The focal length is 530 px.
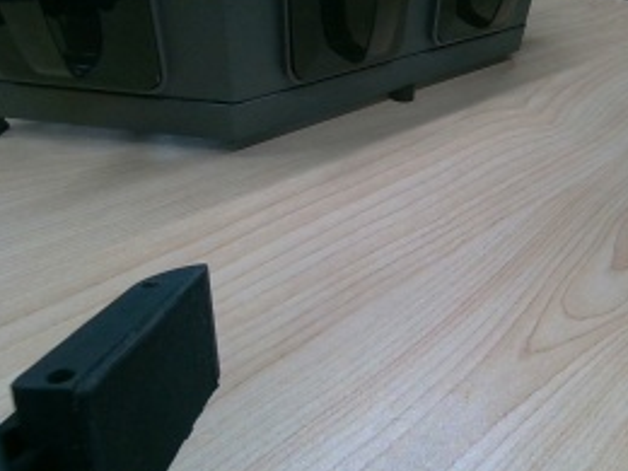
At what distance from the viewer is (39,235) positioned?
0.207m

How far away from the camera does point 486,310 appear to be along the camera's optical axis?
6.90 inches

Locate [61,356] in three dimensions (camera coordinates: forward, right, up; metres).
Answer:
(0.069, -0.031, -0.015)

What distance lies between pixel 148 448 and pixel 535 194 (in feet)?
0.675

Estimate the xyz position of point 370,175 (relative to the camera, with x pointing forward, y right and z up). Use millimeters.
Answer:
(242, 27, 28)

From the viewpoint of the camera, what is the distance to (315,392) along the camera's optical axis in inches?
5.93

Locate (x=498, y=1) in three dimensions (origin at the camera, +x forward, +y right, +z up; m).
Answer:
(0.298, 0.108, 0.136)

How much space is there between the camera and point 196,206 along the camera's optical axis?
0.221 meters

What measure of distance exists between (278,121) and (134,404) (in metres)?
0.198

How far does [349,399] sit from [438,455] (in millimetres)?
29

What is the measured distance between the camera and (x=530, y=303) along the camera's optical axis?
0.583 ft

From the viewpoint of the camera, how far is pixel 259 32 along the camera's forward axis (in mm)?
222

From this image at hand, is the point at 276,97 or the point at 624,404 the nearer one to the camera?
the point at 624,404

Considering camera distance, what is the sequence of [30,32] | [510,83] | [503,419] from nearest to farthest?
[503,419] < [30,32] < [510,83]

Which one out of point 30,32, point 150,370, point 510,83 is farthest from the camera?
point 510,83

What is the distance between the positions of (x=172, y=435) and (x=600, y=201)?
216mm

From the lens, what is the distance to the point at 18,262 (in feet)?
0.640

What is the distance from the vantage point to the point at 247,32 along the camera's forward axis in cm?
21.9

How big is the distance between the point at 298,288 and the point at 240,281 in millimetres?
20

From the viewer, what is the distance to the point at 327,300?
179 millimetres

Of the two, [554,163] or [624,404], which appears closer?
[624,404]

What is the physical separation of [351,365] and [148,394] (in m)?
0.092

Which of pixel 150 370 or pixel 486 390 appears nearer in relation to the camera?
pixel 150 370
